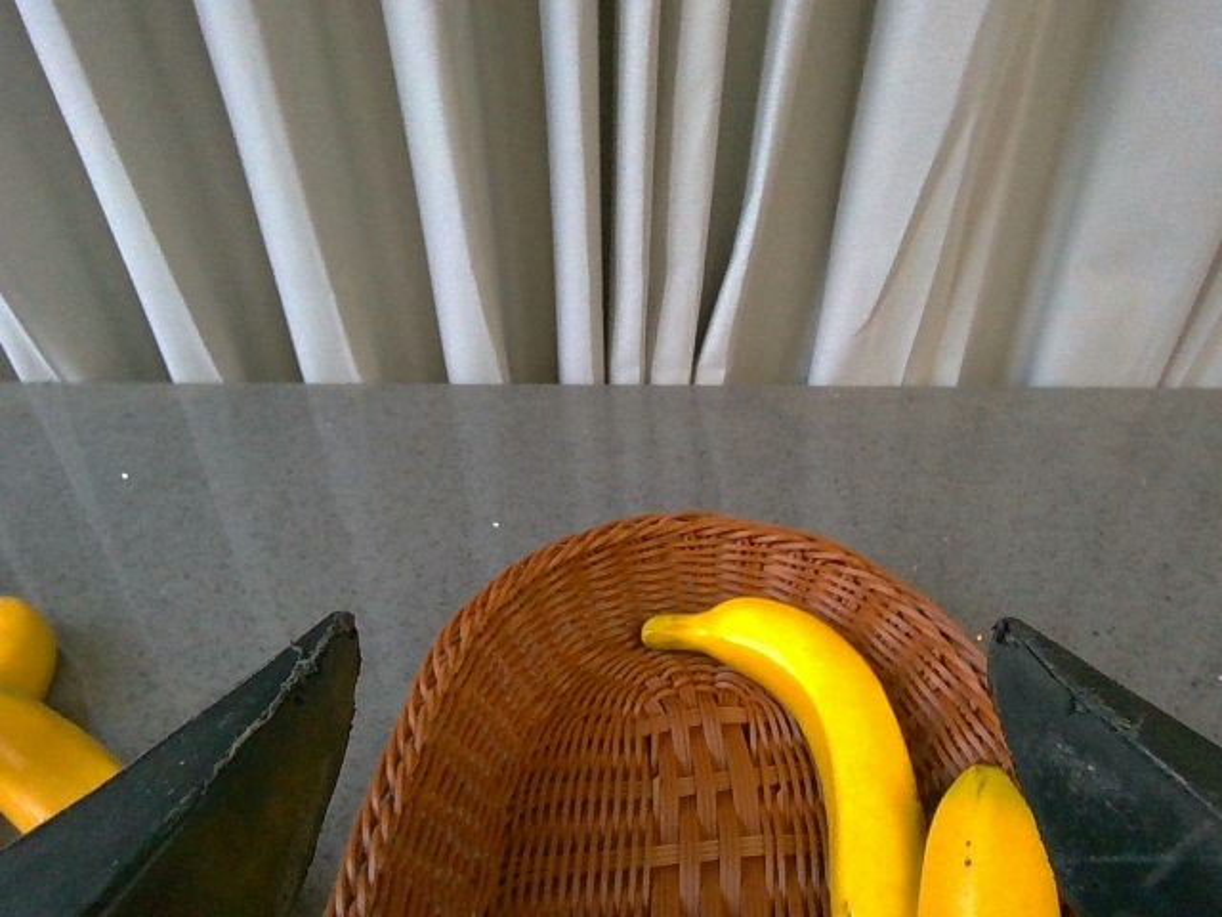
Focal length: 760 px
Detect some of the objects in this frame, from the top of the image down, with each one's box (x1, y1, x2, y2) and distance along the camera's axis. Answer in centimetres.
- white curtain: [0, 0, 1222, 386], 58.6 cm
- brown wicker basket: [327, 512, 1010, 917], 34.3 cm
- yellow banana: [0, 596, 57, 699], 39.6 cm
- yellow banana: [642, 598, 924, 917], 27.5 cm
- yellow banana: [0, 690, 120, 833], 31.1 cm

